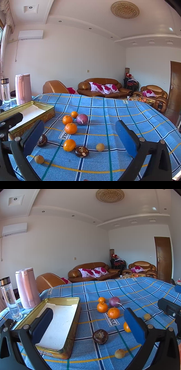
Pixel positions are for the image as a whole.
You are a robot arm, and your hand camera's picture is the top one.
Across, is the purple round fruit located at (x=82, y=119) bigger than 80 mm? Write 1 for yes and 0 for no.
0
From where this photo was taken, how far away is the purple round fruit located at (x=82, y=119) (mm)?
344 mm
